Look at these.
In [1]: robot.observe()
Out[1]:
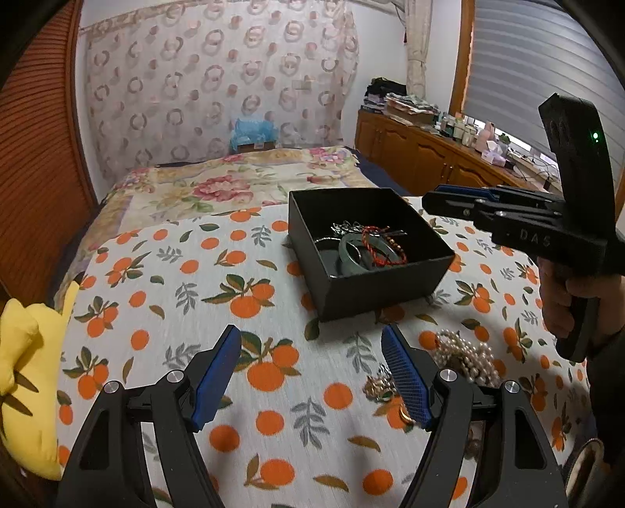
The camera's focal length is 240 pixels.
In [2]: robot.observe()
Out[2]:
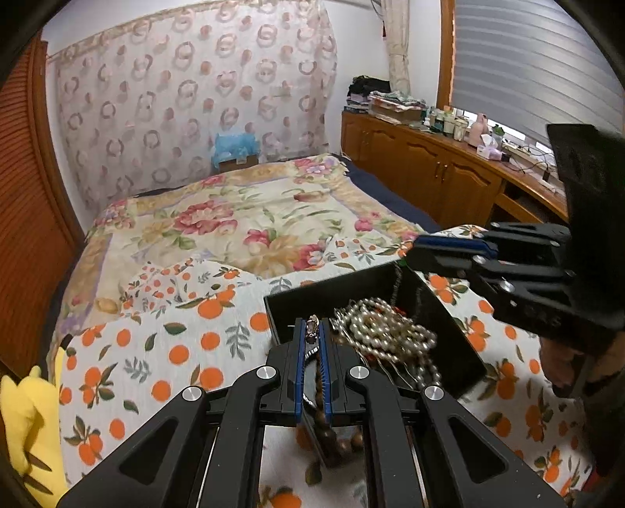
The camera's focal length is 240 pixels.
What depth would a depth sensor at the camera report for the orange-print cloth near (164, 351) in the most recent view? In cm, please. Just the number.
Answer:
18.9
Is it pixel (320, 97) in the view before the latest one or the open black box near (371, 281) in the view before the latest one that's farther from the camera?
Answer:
pixel (320, 97) in the view before the latest one
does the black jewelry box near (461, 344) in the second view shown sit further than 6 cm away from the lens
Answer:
Yes.
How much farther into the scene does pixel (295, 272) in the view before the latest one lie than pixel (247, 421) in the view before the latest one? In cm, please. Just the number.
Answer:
10.4
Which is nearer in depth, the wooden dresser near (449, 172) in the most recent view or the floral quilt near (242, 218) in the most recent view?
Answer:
floral quilt
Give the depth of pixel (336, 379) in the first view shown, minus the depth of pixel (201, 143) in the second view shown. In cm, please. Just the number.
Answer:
-138.5
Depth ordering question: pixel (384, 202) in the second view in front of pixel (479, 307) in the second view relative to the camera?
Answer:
No.
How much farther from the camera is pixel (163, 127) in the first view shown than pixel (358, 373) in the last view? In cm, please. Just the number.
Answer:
132.4
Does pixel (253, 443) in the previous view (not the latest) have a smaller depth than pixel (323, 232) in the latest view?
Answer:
Yes.
